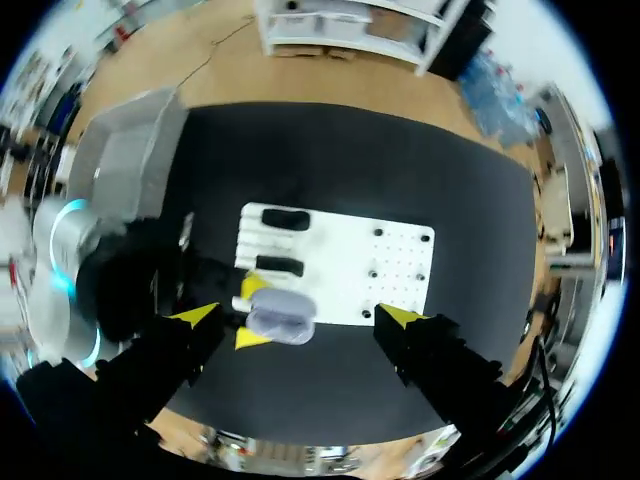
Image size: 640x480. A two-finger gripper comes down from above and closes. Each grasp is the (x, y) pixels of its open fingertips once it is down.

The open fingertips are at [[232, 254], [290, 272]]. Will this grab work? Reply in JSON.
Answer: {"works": false, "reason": "finger_hits_object"}

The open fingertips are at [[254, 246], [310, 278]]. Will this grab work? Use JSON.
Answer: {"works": true}

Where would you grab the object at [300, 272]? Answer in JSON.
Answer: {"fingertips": [[279, 278], [283, 249]]}

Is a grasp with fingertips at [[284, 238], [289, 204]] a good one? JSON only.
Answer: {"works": true}

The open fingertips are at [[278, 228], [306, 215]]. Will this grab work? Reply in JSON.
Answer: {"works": false, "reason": "too_narrow"}

